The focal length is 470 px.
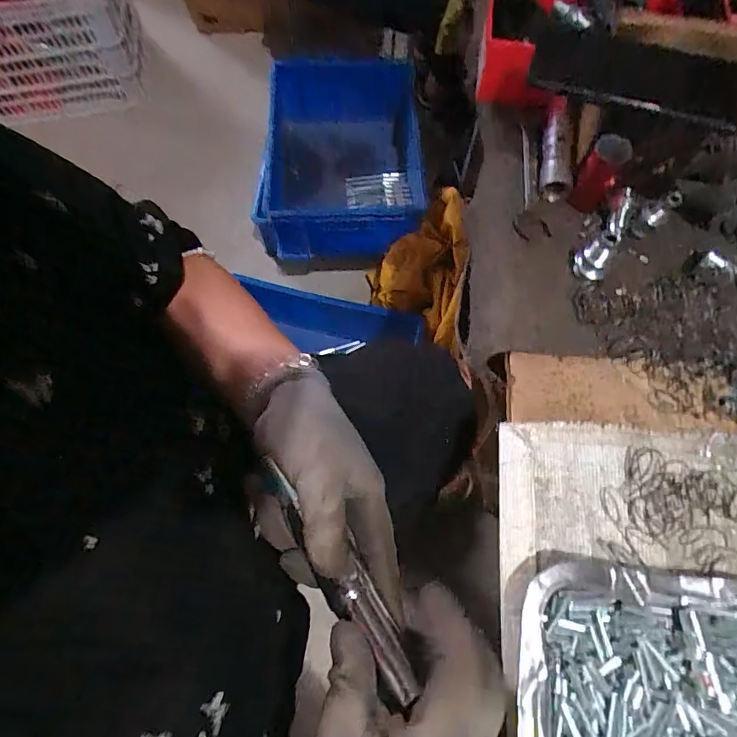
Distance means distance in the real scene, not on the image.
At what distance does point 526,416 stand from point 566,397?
0.133 ft

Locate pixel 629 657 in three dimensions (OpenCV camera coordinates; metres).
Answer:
(0.158, 0.175, 0.286)

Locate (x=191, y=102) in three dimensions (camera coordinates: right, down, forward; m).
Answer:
(-0.492, -0.742, 1.318)

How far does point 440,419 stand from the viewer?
432 mm

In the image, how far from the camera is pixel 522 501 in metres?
0.332

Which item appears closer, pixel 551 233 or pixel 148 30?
pixel 551 233

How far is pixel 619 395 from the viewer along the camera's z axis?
1.229 feet

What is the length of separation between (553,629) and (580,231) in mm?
328

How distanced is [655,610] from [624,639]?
2.9 cm

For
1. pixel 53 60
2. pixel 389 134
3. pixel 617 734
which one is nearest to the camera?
pixel 617 734

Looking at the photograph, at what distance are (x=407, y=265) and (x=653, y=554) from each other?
0.671m

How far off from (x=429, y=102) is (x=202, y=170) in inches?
26.24

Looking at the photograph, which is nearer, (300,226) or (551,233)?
(551,233)

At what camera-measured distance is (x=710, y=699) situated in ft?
0.892

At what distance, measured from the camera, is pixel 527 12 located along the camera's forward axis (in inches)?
19.24

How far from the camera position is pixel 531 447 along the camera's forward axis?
343mm

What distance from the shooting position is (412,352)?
50.0 cm

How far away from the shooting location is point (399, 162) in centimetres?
106.7

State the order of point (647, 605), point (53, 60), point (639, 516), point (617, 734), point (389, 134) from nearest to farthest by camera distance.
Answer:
point (617, 734), point (647, 605), point (639, 516), point (389, 134), point (53, 60)

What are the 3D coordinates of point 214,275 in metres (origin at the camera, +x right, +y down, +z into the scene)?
(-0.129, -0.078, 0.397)

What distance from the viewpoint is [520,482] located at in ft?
1.105

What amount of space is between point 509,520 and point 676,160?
1.128ft

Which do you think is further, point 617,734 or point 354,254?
point 354,254
